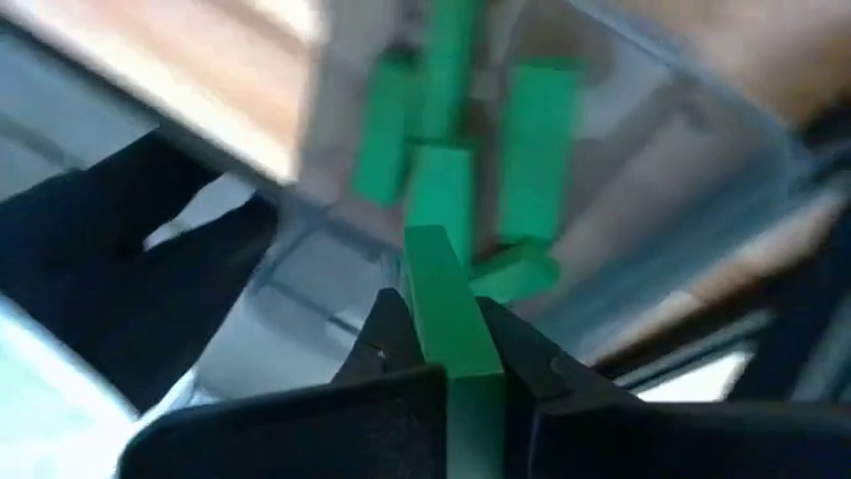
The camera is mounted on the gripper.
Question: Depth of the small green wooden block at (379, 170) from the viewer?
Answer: It's roughly 0.221 metres from the lens.

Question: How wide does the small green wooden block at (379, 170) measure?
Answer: I'd put it at 0.022 metres.

